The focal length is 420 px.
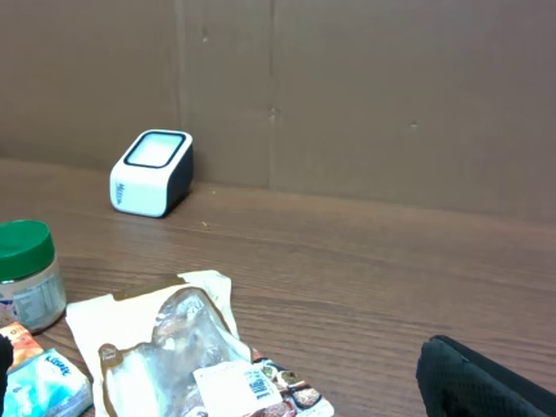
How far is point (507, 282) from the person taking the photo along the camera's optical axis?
459 mm

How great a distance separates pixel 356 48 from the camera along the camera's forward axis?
551mm

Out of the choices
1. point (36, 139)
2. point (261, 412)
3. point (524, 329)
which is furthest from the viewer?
point (36, 139)

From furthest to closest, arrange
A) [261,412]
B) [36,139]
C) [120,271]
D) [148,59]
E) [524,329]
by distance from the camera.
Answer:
[36,139]
[148,59]
[120,271]
[524,329]
[261,412]

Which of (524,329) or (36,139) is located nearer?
(524,329)

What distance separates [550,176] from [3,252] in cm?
61.9

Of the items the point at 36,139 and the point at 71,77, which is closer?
the point at 71,77

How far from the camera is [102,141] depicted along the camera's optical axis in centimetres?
70.8

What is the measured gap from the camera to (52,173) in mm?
694

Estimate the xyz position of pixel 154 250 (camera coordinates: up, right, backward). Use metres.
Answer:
(-0.050, -0.147, -0.481)

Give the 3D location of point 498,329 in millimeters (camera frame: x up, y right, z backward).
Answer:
(-105, 191, -392)

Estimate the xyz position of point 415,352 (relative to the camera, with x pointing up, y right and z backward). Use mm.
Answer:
(-118, 111, -361)

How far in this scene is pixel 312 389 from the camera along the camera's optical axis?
0.292 metres

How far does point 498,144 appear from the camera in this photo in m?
0.563

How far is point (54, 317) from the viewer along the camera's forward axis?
355mm

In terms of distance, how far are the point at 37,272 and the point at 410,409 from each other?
30.6 cm

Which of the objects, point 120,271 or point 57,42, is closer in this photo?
point 120,271

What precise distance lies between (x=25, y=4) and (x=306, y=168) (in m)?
0.546

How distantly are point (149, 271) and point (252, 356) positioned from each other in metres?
0.179

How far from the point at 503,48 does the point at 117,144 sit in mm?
578

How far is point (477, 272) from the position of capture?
47.3 centimetres

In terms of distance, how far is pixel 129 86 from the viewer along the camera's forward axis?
65.1 centimetres

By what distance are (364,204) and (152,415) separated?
42.9cm
